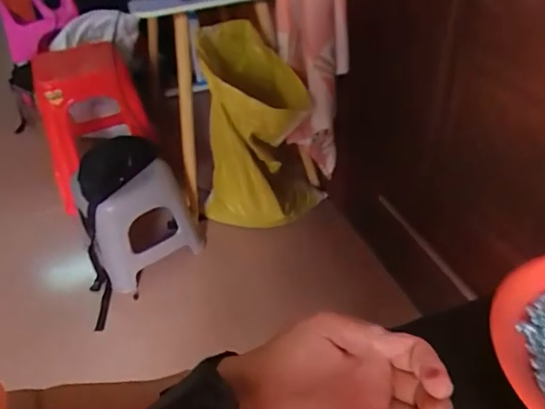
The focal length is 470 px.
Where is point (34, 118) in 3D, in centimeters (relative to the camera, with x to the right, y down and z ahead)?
(-104.1, -37.7, 205.9)

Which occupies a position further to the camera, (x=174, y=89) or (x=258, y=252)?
(x=174, y=89)

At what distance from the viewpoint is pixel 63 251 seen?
6.700 ft

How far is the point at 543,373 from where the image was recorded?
0.342 m

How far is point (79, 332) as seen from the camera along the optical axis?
6.392 ft

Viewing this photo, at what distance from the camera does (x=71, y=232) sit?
204.0 centimetres

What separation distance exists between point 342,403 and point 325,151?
1.138 meters

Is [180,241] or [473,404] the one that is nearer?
[473,404]

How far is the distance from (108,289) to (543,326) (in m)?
1.254

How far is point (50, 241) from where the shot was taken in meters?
2.057

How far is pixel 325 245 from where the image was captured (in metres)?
1.617

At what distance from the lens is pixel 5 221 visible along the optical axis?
2079 millimetres

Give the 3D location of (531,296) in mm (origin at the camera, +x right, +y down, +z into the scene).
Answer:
(214, 76, 388)

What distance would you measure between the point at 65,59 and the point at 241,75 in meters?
0.610

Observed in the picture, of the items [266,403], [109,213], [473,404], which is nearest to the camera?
[266,403]

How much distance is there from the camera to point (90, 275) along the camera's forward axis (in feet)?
6.565

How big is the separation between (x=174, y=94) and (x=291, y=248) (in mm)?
1020

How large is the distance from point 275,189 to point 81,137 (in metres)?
0.855

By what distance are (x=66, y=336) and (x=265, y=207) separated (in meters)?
1.110

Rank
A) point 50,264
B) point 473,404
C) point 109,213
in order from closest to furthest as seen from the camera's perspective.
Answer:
1. point 473,404
2. point 109,213
3. point 50,264

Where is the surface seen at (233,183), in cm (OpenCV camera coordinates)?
(-12.4, -6.6, 148.2)

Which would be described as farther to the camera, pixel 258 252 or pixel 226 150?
pixel 258 252

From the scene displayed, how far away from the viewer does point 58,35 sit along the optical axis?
5.966 ft
